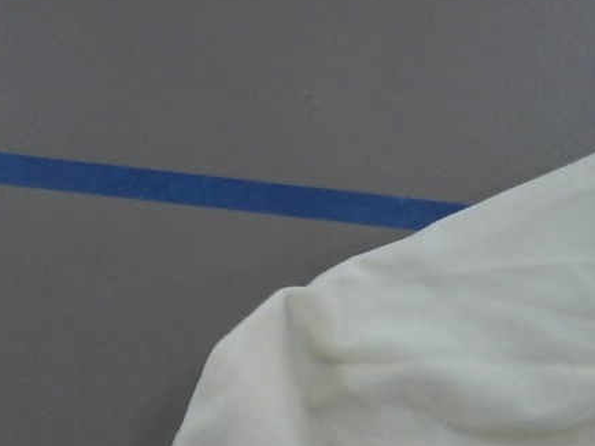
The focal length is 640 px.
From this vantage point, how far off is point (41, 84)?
About 0.196 m.
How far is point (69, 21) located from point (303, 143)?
About 0.084 m.
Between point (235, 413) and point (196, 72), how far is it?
About 0.105 m.
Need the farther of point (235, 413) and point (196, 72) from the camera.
Point (196, 72).
